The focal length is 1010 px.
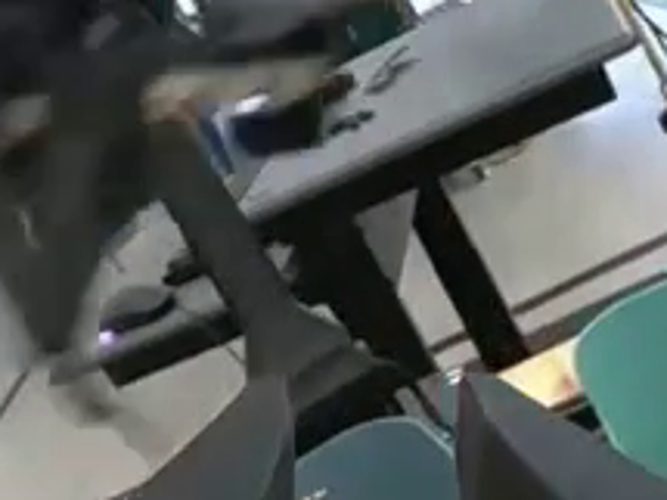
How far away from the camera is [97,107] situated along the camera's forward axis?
0.261 meters

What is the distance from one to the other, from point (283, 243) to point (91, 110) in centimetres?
83.9

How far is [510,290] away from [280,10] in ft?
8.780

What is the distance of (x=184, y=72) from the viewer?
278 mm

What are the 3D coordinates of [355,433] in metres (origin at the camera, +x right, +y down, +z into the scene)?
(0.012, 0.106, 0.583)

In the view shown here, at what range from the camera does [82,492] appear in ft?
10.246

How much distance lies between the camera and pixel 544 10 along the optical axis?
1223mm

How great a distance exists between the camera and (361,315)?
1.133m

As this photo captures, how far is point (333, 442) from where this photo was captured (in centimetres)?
58.6

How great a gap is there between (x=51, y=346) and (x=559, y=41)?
2.991ft

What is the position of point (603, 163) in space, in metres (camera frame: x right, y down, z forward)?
(0.906, -0.294, 3.429)

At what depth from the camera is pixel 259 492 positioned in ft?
0.250

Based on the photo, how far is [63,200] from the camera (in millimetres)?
247

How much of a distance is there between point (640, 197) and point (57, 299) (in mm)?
2966

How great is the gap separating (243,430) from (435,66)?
1191 millimetres

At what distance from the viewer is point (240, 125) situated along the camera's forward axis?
315 mm

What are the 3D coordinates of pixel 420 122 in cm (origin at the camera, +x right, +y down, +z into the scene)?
(8.8, -13.1, 104.2)
